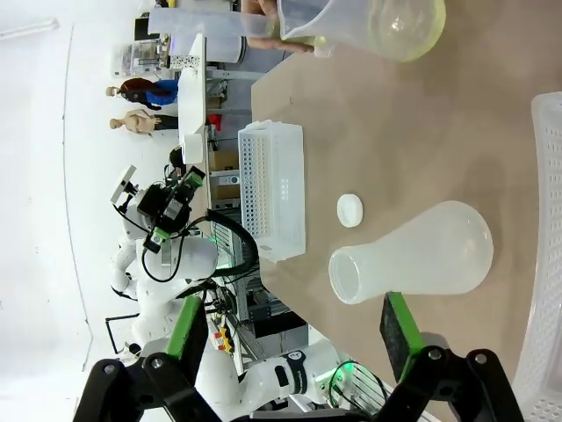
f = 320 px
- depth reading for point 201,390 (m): 0.68
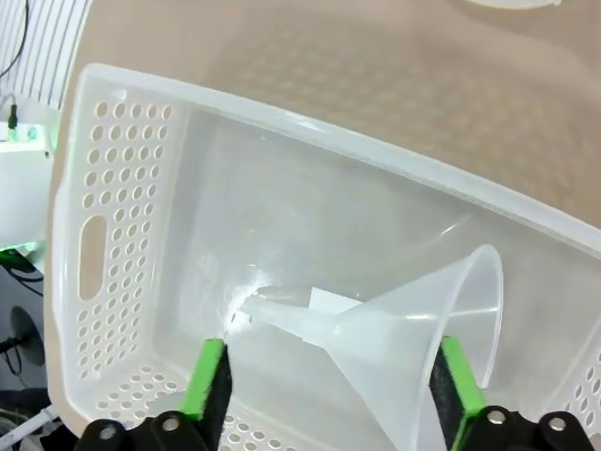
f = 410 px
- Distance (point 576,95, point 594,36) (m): 0.03
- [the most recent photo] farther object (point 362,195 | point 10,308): point 10,308
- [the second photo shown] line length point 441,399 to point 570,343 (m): 0.11
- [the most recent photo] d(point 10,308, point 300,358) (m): 2.40
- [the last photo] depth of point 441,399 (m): 0.12
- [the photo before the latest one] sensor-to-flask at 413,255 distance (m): 0.25
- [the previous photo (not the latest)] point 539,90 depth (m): 0.21
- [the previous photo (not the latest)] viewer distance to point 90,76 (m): 3.22
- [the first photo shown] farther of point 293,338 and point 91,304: point 91,304
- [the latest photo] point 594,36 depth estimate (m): 0.14
